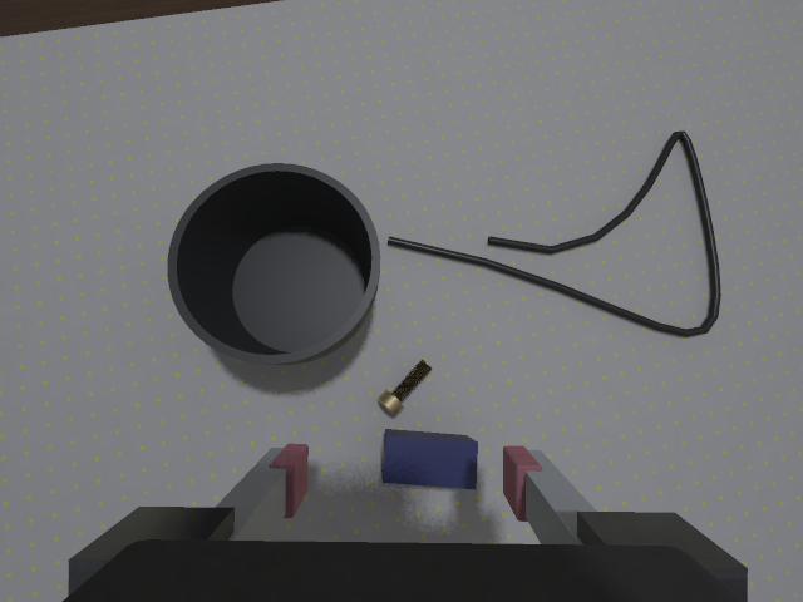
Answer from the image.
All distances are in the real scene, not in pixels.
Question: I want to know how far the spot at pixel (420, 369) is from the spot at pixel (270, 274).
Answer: 91mm

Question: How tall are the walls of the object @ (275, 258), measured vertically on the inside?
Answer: 50mm

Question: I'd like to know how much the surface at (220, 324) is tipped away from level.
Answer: 86°

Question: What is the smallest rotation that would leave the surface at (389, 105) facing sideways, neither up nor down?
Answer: 90°

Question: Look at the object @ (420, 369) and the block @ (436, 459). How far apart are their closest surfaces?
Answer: 7mm

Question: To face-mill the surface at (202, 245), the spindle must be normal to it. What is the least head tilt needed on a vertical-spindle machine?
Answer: 88°

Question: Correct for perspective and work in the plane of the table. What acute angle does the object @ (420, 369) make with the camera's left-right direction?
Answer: 46°

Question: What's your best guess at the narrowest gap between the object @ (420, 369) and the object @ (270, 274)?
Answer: 30mm

